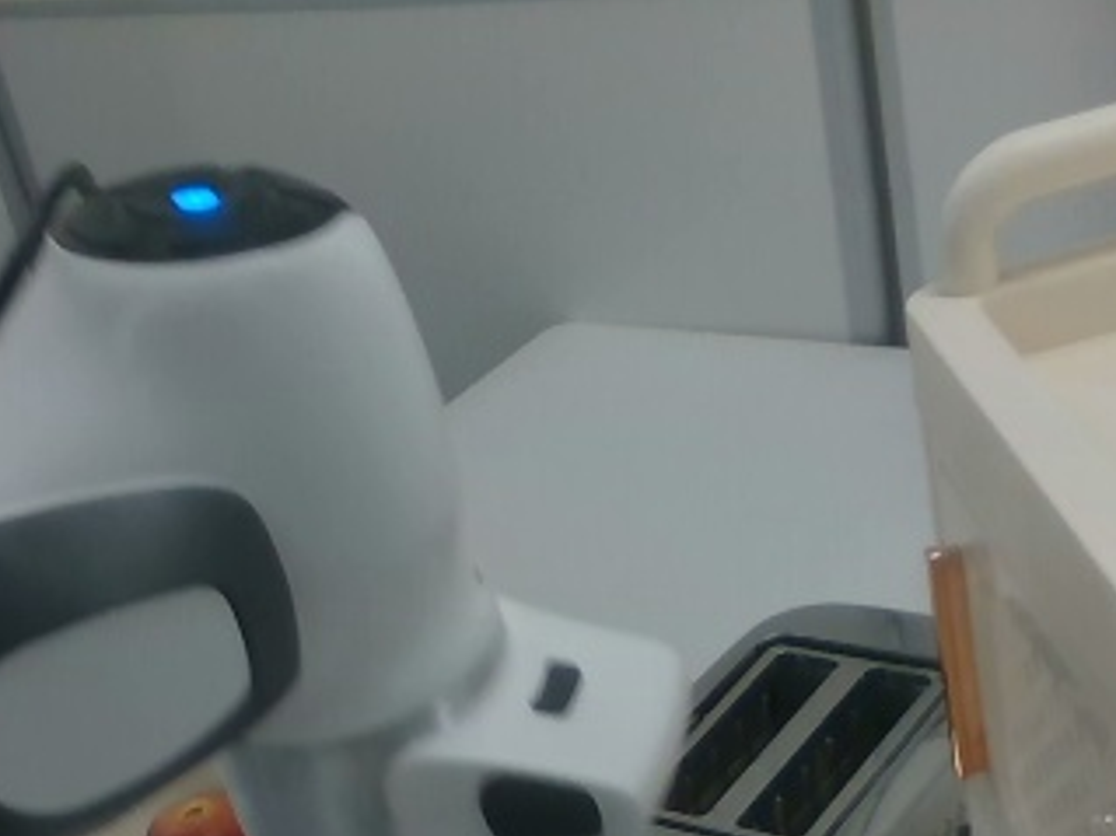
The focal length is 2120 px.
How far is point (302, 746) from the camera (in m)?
0.55
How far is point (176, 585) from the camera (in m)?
0.48
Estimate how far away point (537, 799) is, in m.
0.55
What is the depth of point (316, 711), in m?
0.54
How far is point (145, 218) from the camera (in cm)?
49.4
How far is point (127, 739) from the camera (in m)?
0.49
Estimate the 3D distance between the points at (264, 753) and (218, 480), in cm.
8.8
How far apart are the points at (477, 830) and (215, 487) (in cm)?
12.4
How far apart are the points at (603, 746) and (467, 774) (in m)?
0.04
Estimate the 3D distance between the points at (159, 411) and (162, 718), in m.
0.07
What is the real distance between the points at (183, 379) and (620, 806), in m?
0.16
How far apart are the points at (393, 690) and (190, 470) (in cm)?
8.5
